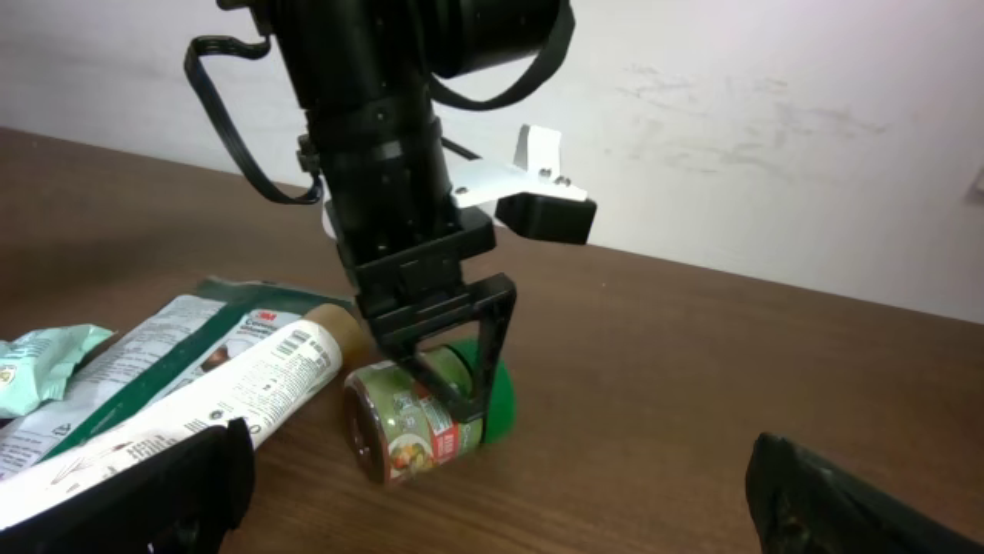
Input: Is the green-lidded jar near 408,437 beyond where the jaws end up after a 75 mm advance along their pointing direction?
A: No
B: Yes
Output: B: Yes
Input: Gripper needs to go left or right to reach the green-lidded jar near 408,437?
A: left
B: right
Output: A: left
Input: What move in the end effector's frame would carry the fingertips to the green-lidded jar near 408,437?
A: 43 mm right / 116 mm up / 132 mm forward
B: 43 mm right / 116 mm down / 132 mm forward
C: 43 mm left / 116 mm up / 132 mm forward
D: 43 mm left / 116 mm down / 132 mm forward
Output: D: 43 mm left / 116 mm down / 132 mm forward
